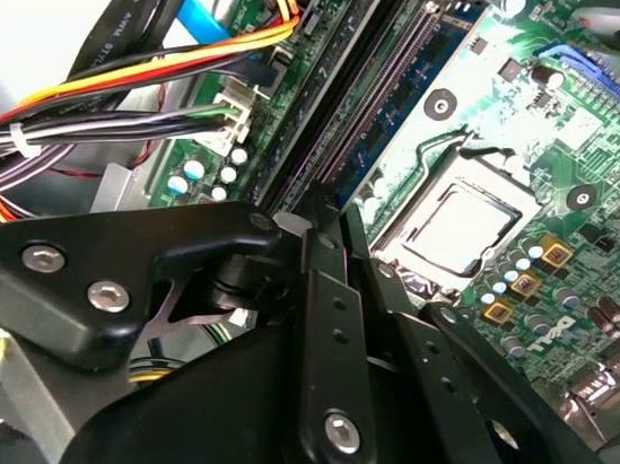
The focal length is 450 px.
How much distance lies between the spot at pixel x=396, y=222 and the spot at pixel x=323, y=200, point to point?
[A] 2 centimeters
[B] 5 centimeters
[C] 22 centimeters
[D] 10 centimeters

B

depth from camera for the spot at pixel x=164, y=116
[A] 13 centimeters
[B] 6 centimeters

A

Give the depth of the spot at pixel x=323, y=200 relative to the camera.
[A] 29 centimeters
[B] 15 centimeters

B

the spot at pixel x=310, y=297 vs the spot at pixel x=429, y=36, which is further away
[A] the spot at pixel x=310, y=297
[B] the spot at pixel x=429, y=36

B

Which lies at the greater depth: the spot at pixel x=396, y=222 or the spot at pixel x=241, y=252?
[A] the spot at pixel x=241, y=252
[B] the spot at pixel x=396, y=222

B

